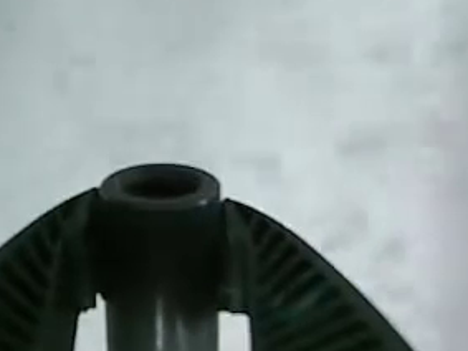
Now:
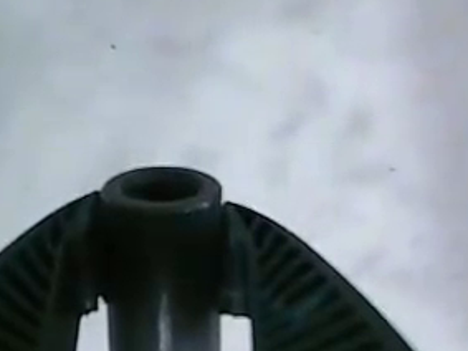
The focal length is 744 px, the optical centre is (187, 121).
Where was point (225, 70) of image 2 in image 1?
[290, 211]
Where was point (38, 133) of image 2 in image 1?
hidden
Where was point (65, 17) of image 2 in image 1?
[157, 141]
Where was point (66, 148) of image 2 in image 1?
hidden
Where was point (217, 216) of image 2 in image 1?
on the gripper
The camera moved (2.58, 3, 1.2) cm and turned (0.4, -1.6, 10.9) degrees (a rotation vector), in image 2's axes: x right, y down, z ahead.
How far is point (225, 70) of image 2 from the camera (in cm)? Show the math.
Same point in image 1: (290, 211)
Lens distortion: small
Corrected for the turn = (290, 211) rotated by (-0.4, 1.6, -10.9) degrees = (327, 193)
Shift in y = 193 - 70 = 123 px
Pixels from centre = 193 - 121 = 72 px
Depth = (focal length · move down - pixels from centre · move ahead) / shift = (744 · 3 - 72 · 1.2) / 123 = (2232 - 86.4) / 123 = 2145.6 / 123 = 17.4 cm
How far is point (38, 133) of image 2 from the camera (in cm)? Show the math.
Same point in image 1: hidden, so can't triangulate
Depth by eye ≈ 16.8 cm
